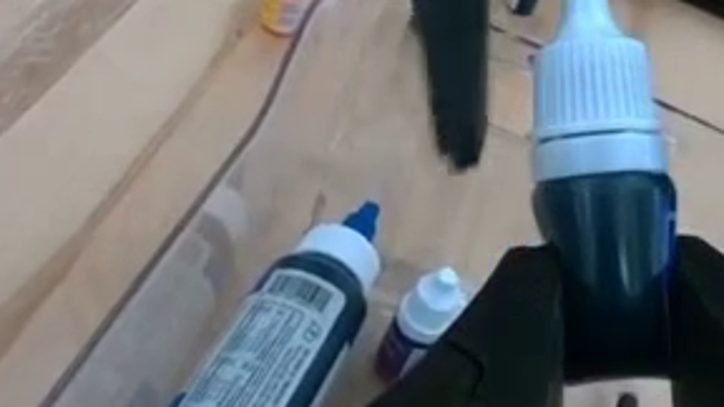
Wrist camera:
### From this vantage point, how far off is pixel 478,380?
The z-distance from the camera to pixel 478,380 is 6.7 centimeters.

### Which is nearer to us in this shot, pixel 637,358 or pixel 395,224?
The nearer to the camera, of pixel 637,358 and pixel 395,224, is pixel 637,358.

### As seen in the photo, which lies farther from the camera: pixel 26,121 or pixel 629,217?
Between pixel 629,217 and pixel 26,121, the one that lies farther from the camera is pixel 26,121.

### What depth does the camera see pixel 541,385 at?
The estimated depth of pixel 541,385 from the camera is 6.6 centimeters.

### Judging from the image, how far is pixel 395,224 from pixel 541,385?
Measured in 3D, the distance from pixel 395,224 to pixel 541,385 is 25.2 centimeters.

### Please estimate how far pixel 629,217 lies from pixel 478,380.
distance from pixel 629,217 to pixel 478,380 is roughly 3.6 centimeters

